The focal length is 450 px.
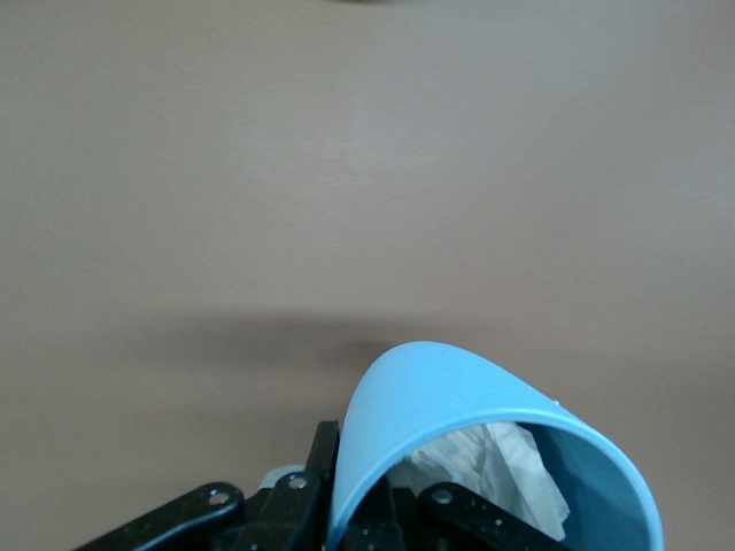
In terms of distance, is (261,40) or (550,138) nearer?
(261,40)

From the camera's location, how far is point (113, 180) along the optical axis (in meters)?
0.26

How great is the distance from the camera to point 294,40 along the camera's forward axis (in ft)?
0.85

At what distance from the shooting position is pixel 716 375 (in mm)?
307

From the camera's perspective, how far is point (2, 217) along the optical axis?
0.833 feet

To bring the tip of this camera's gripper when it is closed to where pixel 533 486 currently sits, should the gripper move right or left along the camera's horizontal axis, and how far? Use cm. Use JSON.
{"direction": "right", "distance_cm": 5.6}

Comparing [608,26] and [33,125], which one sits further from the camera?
[608,26]

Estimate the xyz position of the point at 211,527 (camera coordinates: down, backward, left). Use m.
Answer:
(0.058, -0.103, 0.037)

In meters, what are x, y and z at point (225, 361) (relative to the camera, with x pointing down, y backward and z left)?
(0.050, -0.274, 0.090)

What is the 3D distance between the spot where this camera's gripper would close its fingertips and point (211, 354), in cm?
14.0

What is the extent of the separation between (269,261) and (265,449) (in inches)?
4.72

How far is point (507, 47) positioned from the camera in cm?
27.1

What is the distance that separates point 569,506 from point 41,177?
12.05 inches

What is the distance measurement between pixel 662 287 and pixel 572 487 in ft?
0.70

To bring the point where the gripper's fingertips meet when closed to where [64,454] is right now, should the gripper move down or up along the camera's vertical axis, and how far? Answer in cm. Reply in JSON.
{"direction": "down", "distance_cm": 4.4}

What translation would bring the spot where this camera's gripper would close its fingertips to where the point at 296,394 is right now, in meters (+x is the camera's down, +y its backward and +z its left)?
(0.009, -0.116, 0.036)

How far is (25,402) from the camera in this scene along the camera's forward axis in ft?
0.87

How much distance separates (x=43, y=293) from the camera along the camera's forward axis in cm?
26.0

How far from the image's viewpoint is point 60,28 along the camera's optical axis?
9.72 inches

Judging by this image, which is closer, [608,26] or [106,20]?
[106,20]

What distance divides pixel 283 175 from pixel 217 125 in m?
0.05

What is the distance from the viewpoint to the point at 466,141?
0.899 ft

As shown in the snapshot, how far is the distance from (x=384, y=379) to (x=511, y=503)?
5.5 centimetres

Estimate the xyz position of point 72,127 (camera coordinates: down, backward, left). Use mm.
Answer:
(-87, -252, 171)

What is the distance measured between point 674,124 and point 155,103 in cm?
32.3
